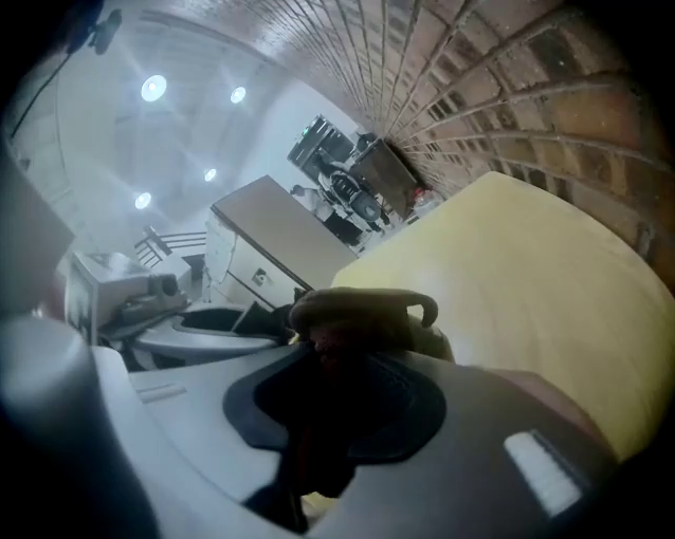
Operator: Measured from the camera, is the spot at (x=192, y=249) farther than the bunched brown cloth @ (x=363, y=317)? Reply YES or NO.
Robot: YES
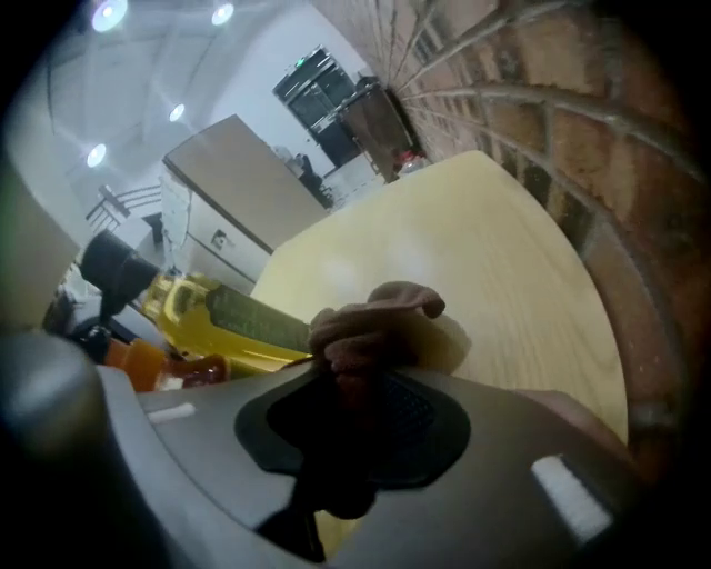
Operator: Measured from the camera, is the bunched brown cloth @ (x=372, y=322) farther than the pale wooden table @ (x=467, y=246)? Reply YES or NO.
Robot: NO
